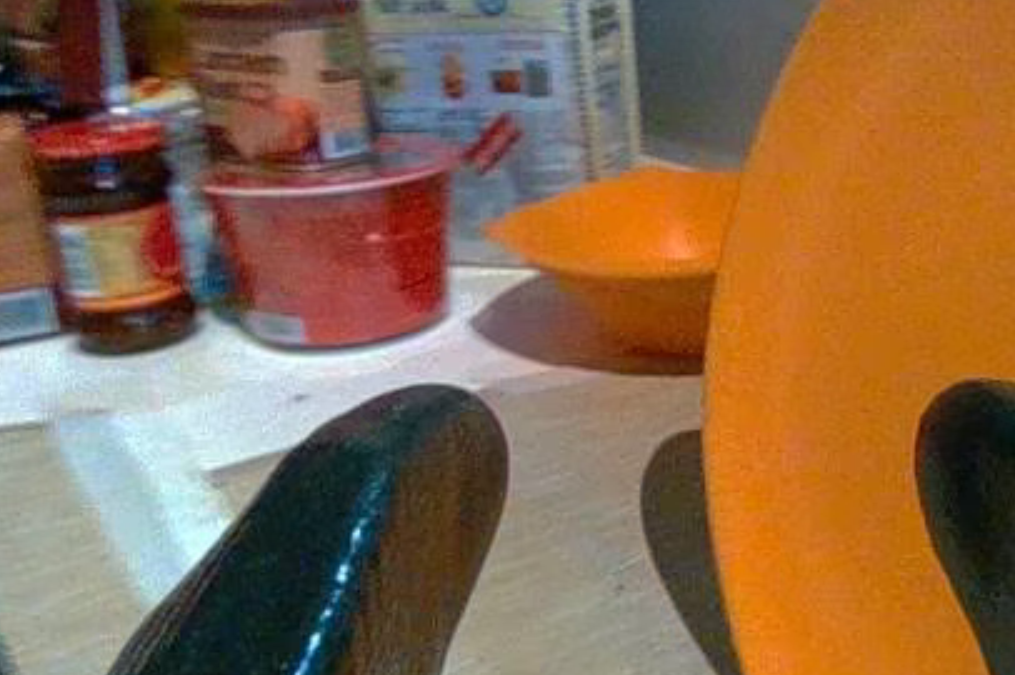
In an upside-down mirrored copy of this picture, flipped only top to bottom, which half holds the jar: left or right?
left

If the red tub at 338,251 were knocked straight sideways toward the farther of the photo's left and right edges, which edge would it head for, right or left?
right

